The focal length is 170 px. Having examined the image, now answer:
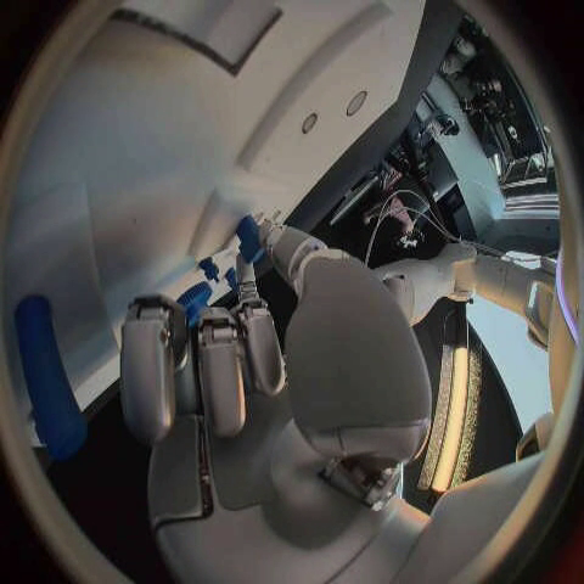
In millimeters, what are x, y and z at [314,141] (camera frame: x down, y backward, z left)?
(-93, -107, -21)

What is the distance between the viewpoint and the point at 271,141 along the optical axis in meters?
0.08

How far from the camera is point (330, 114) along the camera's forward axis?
8.6cm

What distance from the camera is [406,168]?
39.8 centimetres

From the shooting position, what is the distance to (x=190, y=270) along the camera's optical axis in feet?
0.43

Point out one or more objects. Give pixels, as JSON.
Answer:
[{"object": "long blue bar", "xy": [46, 375]}]

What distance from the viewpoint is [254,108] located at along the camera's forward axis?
0.188ft

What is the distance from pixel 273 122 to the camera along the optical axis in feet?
0.22

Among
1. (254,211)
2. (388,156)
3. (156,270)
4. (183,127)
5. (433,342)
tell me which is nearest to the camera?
(183,127)

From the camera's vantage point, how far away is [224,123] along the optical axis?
0.05m

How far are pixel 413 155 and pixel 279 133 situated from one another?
531 millimetres

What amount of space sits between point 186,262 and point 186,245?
0.83 inches

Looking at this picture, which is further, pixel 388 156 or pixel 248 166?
pixel 388 156

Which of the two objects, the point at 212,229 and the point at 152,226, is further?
the point at 212,229

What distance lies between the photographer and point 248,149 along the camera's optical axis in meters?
0.08

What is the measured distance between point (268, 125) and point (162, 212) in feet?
0.21

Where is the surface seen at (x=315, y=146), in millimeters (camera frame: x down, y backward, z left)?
(-96, -115, -23)
